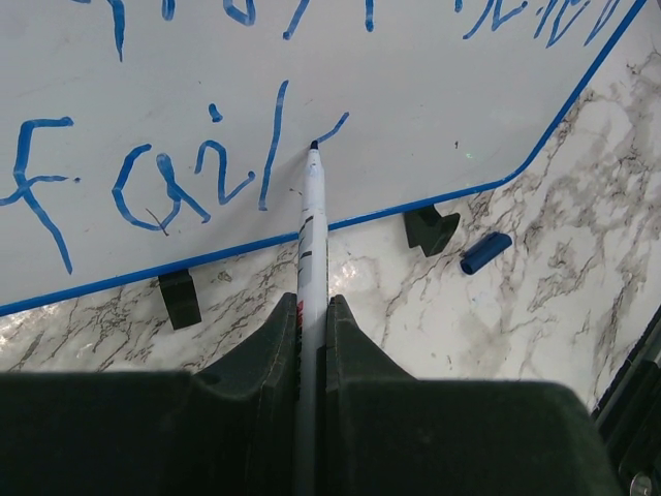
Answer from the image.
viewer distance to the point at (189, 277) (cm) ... 17
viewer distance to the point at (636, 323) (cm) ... 36
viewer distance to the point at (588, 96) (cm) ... 34
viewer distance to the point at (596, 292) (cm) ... 34
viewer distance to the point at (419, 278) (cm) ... 26
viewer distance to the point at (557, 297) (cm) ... 32
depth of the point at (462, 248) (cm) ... 28
